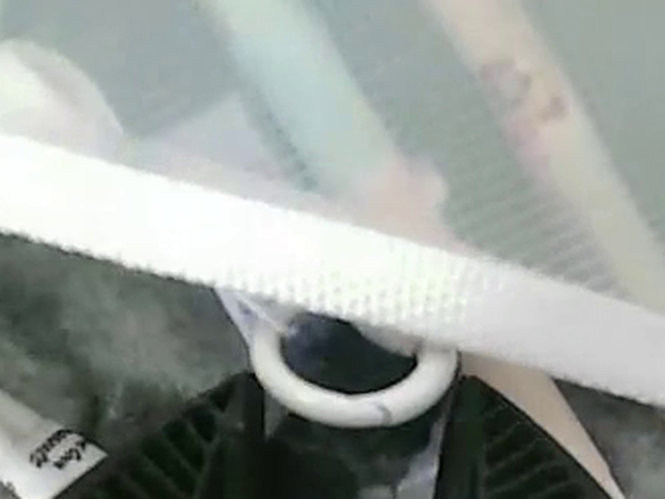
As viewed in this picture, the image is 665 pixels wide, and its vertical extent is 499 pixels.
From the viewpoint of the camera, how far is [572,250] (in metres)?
0.133

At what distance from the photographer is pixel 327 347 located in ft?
0.403

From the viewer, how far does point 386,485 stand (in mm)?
122

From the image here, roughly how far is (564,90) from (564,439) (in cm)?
5.2

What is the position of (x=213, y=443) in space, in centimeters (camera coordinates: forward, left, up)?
(11.3, 1.5, -2.4)

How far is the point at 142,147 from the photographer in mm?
131

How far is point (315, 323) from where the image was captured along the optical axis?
0.123m

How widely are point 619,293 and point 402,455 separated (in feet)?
0.133

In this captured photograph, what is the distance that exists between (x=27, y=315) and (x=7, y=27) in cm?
4.3

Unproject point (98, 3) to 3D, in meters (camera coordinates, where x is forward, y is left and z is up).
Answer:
(0.126, 0.032, 0.034)

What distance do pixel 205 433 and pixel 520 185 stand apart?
56mm

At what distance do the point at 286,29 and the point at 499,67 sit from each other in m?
0.030

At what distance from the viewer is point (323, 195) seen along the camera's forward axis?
0.132 metres

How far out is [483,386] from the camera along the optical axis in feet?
0.408

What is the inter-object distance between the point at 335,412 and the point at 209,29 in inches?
2.16

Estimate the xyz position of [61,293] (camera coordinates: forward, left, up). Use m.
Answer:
(0.140, 0.041, -0.007)

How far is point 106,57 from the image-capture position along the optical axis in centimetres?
12.8

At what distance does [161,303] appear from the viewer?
140 millimetres
